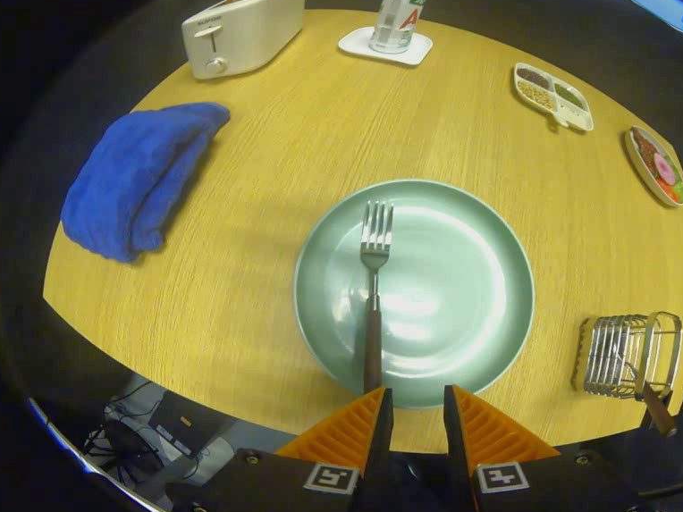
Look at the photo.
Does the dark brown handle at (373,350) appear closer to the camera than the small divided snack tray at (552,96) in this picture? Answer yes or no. yes
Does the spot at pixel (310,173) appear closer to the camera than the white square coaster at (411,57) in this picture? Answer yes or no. yes
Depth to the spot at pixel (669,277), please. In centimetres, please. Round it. 24 cm
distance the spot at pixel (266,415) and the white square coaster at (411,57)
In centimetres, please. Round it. 55 cm
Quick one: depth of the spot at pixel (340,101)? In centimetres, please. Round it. 31 cm
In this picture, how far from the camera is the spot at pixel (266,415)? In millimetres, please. 214 mm
